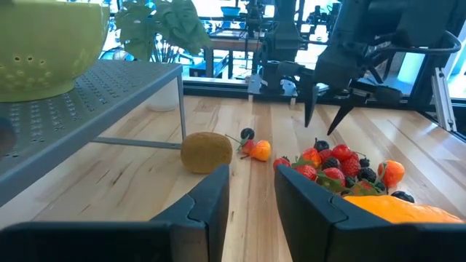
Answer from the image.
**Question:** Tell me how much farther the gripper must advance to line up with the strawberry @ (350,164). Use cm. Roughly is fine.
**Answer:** 20 cm or so.

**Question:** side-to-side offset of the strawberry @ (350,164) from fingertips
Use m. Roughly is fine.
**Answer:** Best guess: 0.15 m to the right.

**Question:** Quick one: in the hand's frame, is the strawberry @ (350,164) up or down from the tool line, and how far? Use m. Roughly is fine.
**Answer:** The TCP, moving up or down in the gripper's own frame to center on the strawberry @ (350,164), needs to go 0.10 m down.

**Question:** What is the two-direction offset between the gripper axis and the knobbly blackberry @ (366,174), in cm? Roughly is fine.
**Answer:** In the gripper's own frame, pointing the fingers straight at the knobbly blackberry @ (366,174) calls for a shift of 17 cm to the right and 11 cm down.

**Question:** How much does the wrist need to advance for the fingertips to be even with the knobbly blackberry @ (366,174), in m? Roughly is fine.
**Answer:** About 0.18 m along the axis.

